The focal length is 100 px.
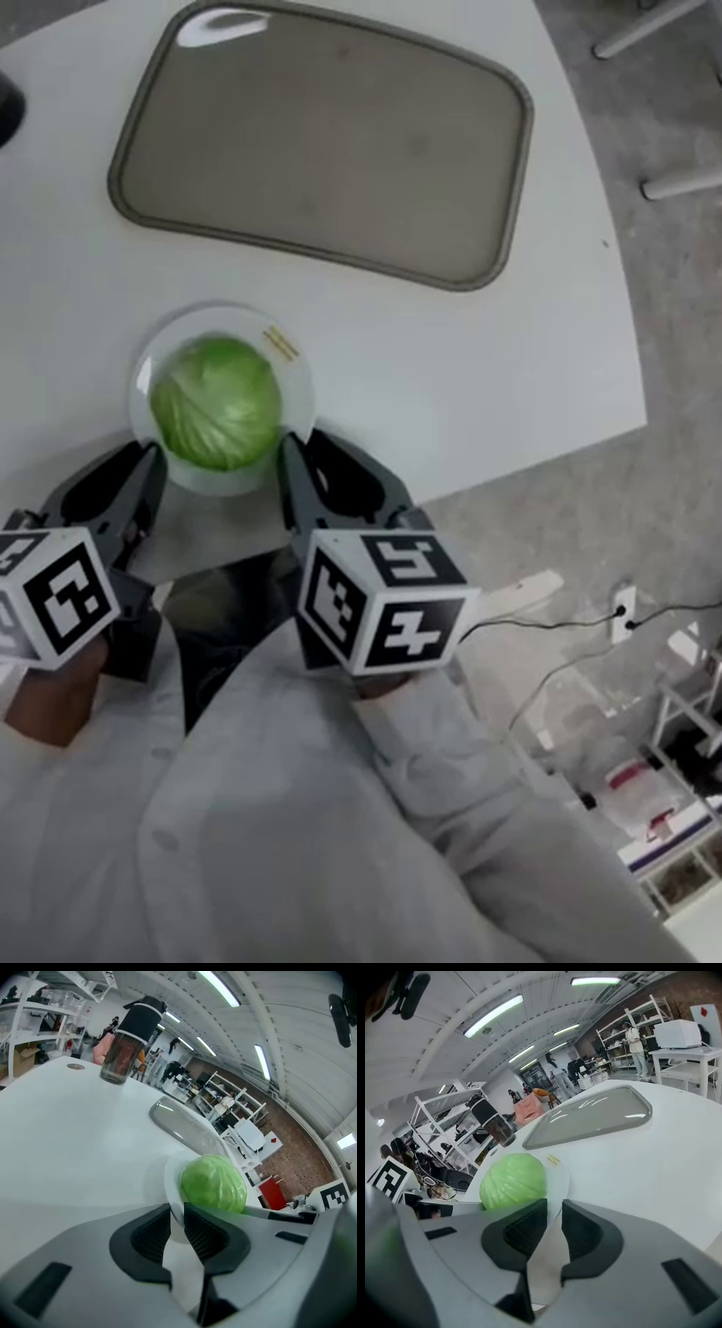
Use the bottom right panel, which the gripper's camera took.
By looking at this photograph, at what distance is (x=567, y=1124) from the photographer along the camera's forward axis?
0.979 feet

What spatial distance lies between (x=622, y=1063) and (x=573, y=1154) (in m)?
5.46

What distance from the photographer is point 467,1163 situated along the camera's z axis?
1629 millimetres

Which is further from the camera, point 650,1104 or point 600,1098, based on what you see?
point 600,1098

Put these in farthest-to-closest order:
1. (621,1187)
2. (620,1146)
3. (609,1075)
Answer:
1. (609,1075)
2. (620,1146)
3. (621,1187)

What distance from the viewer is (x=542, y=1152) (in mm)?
266

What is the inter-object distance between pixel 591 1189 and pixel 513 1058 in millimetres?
5355

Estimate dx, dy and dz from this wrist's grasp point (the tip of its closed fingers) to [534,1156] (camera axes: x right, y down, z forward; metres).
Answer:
(-0.028, -0.034, 0.166)

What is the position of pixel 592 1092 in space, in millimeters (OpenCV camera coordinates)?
(208, -248, 391)

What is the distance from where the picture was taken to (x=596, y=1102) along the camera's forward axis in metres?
0.30

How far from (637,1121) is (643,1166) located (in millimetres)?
93

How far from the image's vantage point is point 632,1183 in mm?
98

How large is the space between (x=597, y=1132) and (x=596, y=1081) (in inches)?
146.67

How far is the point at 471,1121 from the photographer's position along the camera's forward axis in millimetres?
2091

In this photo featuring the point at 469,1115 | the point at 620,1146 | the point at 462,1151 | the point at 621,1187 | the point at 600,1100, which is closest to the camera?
the point at 621,1187

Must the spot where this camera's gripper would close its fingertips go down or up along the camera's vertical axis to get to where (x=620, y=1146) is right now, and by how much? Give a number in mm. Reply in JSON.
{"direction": "up", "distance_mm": 56}

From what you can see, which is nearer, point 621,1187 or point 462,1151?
point 621,1187

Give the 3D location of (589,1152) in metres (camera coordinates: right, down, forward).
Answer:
(0.082, 0.006, 0.175)

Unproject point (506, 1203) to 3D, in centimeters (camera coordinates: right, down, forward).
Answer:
(-4.6, 6.6, 12.0)

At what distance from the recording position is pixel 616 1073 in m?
2.83

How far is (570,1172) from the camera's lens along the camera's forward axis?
0.17m

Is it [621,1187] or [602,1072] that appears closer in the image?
[621,1187]

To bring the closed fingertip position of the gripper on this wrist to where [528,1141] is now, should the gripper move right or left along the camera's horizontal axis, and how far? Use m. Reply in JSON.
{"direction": "left", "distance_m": 0.060}

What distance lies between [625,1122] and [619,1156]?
74 millimetres

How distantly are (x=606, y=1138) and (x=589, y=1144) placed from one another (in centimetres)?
3.4

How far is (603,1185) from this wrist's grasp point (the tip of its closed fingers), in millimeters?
73

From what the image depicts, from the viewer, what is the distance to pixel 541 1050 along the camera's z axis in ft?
14.40
